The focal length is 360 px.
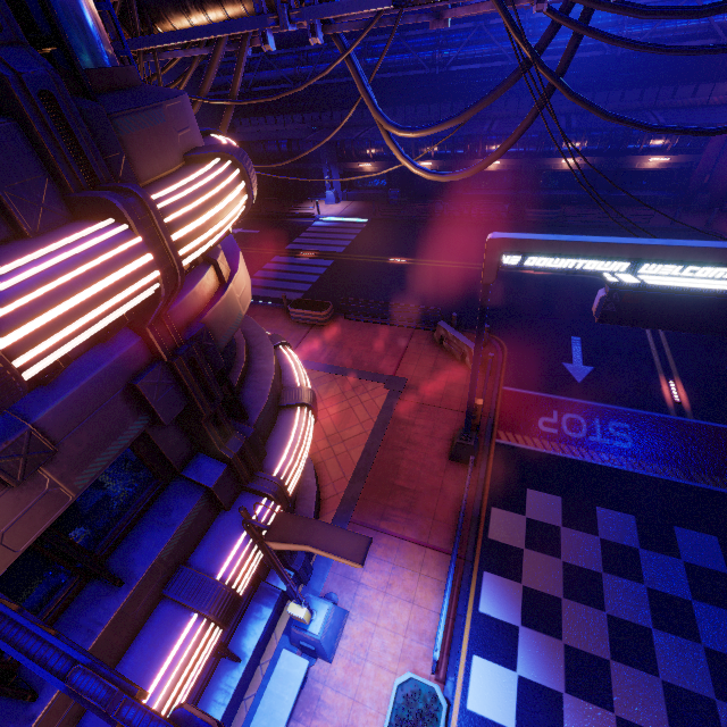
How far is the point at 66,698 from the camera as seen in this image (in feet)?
13.4

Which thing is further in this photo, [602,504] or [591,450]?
[591,450]

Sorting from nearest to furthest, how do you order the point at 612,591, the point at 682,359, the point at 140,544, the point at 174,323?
the point at 174,323, the point at 140,544, the point at 612,591, the point at 682,359

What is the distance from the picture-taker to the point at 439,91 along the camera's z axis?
2511 centimetres

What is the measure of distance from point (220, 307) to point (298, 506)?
269 inches

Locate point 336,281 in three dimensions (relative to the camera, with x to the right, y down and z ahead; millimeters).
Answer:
(-1609, -4963, 21906)

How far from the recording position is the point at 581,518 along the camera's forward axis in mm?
10133

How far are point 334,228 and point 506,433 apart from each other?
849 inches

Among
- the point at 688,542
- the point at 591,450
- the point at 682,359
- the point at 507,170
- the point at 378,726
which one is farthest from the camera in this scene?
the point at 507,170

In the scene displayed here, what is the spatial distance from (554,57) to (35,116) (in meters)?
27.7

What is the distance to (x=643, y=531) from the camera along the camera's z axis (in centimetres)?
973

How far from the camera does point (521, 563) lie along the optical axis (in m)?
9.44

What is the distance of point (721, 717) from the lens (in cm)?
707

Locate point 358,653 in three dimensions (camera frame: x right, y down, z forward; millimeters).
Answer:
(-116, 6581, 8242)

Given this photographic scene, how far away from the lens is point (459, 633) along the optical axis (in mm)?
8328

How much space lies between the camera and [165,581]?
519 cm

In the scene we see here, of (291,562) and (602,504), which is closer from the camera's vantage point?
(291,562)

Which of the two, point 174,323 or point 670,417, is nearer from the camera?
point 174,323

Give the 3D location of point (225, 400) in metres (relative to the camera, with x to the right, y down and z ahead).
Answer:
(-2.40, 0.64, 6.32)

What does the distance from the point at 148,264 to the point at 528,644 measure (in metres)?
10.4

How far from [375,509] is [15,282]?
9987 mm

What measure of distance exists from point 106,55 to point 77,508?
5.64m

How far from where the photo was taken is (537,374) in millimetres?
14430
